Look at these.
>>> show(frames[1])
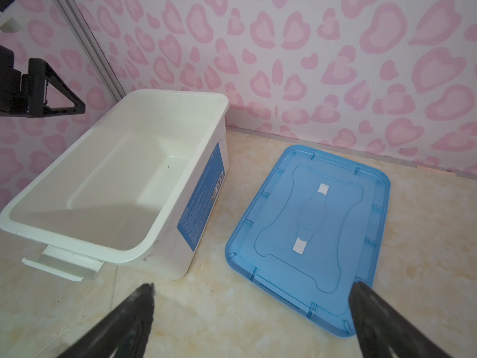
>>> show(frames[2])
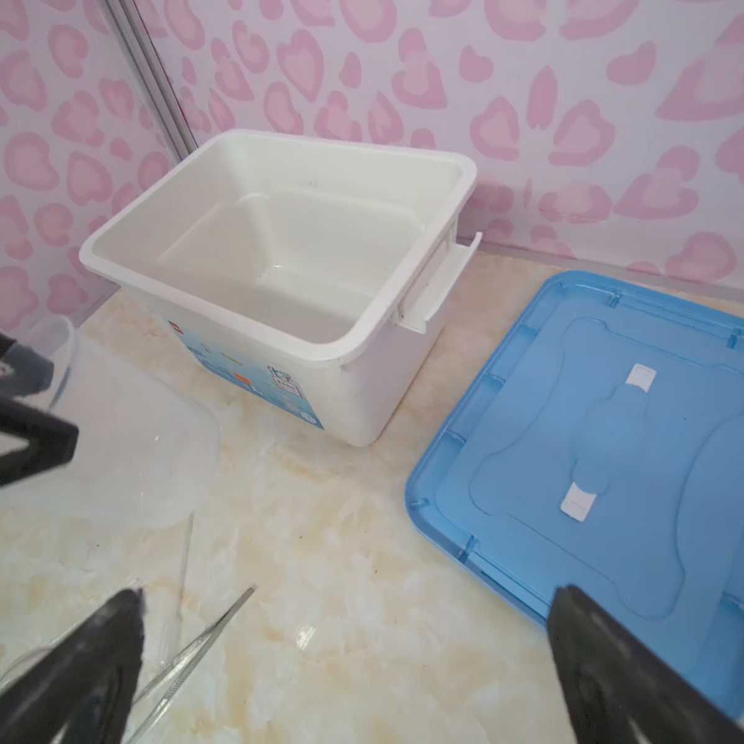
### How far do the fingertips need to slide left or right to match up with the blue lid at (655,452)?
0.266 m to the right

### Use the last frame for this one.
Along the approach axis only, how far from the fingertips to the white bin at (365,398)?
Approximately 0.233 m

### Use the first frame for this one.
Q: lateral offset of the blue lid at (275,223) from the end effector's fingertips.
0.054 m to the right

